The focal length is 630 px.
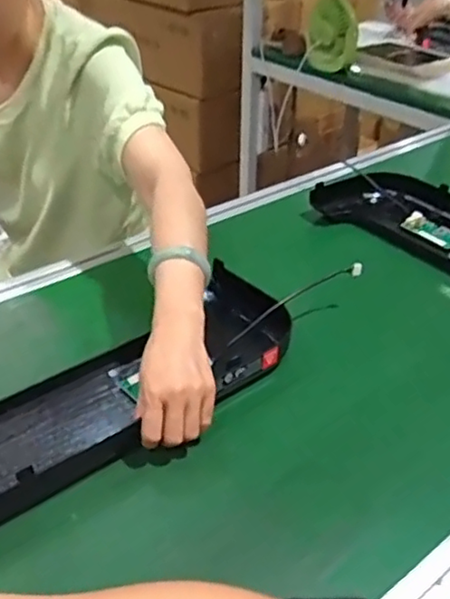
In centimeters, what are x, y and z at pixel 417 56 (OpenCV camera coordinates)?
(58.4, -71.4, 203.2)

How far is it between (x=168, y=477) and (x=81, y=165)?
546mm

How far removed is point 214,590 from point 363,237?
28.35 inches

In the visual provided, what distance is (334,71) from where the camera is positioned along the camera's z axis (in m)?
1.78

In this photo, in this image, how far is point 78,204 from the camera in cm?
100.9

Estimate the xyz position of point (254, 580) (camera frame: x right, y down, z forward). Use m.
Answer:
(0.029, 0.276, 0.580)

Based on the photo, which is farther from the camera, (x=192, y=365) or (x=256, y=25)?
(x=256, y=25)

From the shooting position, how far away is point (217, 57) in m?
2.13

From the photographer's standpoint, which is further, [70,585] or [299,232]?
[299,232]

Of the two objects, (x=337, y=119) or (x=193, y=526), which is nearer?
(x=193, y=526)

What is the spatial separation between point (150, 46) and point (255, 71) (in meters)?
0.43

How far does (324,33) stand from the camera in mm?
1779

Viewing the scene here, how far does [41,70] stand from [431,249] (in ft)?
2.01

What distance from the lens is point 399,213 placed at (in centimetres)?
103.1

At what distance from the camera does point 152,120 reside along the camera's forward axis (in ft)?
2.80

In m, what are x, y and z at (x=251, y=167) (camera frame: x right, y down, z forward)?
(0.092, -0.429, 2.233)

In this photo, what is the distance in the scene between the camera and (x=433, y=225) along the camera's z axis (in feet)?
3.35

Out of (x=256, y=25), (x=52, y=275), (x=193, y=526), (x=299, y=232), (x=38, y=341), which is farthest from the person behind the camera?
(x=256, y=25)

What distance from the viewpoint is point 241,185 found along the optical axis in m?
2.28

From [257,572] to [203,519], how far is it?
0.252 ft

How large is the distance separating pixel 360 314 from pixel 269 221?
206mm

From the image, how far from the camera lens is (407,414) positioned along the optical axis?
3.333 ft

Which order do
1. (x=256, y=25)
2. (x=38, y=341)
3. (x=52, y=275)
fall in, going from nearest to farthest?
(x=38, y=341) → (x=52, y=275) → (x=256, y=25)
